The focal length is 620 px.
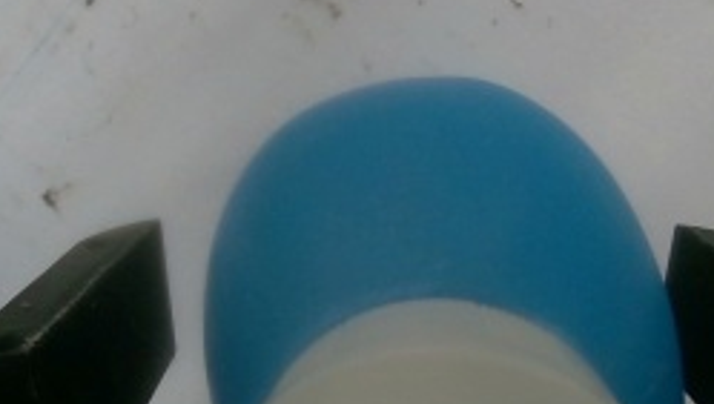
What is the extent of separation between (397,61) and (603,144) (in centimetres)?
7.6

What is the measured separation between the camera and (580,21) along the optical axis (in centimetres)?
21.0

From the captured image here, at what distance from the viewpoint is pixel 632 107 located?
211 millimetres

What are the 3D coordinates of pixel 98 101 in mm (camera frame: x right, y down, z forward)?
(-96, -37, 231)

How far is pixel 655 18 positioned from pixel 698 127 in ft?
0.128

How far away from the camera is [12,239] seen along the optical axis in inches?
9.54

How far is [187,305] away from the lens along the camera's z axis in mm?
237

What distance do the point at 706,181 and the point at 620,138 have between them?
0.107 ft

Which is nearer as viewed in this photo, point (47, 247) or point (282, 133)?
point (282, 133)

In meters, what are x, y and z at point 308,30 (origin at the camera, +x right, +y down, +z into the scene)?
(-0.017, -0.060, 0.220)

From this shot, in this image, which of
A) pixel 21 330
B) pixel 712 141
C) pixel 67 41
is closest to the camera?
pixel 21 330

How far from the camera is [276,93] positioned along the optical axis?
22.4 centimetres

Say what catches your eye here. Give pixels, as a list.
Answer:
- blue bottle (440, 279)

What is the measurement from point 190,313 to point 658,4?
0.647 feet

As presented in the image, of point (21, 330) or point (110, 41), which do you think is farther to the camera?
point (110, 41)

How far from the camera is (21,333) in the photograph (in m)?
0.071

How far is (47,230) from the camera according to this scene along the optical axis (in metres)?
0.240

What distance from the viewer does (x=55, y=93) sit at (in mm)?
233
